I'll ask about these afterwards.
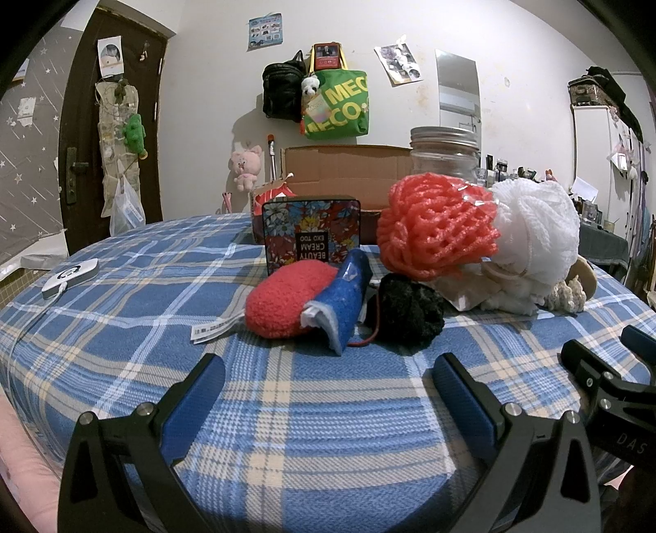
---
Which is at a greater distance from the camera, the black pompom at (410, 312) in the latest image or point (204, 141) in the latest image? point (204, 141) in the latest image
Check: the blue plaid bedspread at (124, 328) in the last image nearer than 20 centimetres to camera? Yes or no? yes
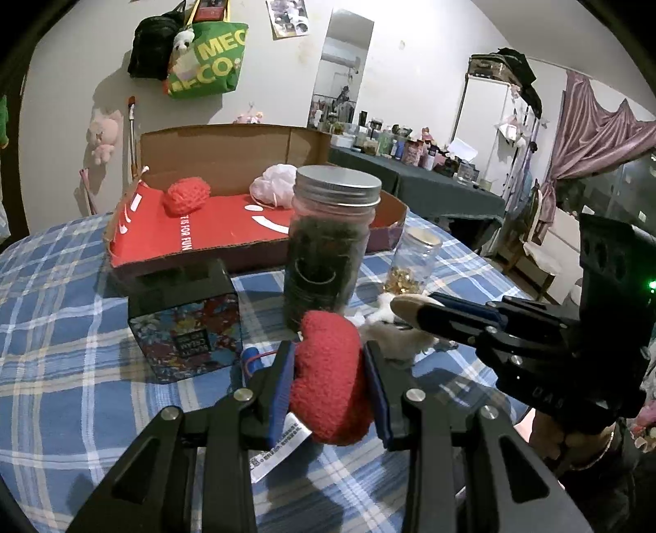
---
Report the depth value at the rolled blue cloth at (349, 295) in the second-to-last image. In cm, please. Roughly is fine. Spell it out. twelve centimetres
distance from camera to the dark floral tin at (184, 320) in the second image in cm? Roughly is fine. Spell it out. thirteen centimetres
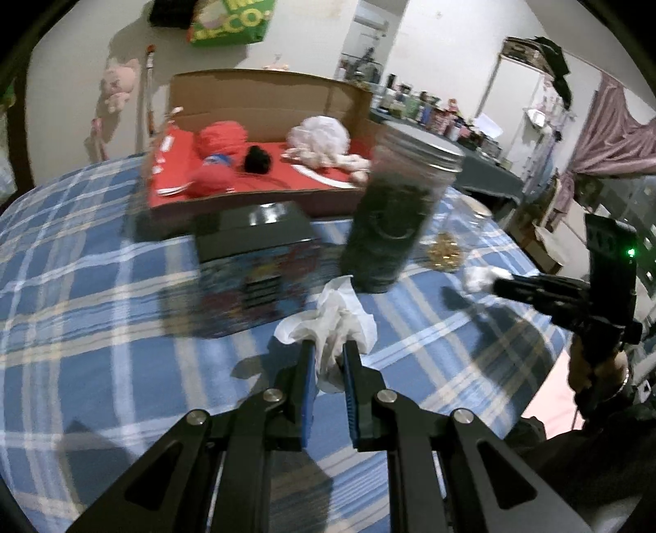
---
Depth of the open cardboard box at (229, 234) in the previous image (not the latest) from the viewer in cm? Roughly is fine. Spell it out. thirty-one centimetres
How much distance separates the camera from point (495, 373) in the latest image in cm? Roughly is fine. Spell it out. eighteen centimetres
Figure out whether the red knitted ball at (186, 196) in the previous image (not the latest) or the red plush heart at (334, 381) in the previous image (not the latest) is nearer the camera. the red plush heart
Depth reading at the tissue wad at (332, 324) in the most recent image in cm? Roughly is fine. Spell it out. thirteen centimetres
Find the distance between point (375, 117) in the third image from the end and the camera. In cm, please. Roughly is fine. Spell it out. one hundred fifteen centimetres
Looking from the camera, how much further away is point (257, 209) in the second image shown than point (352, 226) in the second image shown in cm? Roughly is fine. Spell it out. twenty-four centimetres
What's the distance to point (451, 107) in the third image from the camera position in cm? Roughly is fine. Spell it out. one hundred thirty centimetres
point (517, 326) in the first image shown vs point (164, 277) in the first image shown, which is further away point (164, 277) in the first image shown
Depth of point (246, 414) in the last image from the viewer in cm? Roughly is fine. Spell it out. seven centimetres
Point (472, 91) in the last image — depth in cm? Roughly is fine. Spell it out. one hundred twenty-nine centimetres
